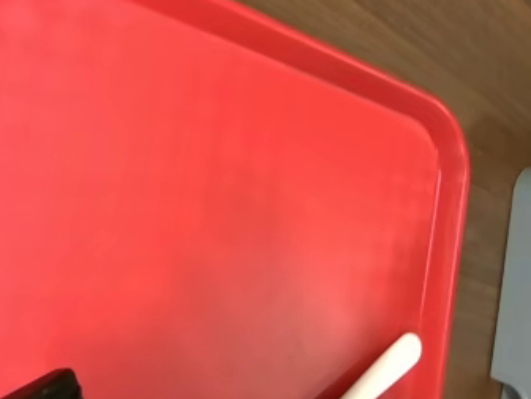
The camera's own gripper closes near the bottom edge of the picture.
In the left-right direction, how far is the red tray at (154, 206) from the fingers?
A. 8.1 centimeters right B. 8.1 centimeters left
B

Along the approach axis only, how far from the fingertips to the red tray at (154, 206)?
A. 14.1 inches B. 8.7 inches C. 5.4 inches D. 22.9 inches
C

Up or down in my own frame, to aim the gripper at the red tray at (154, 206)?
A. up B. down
B

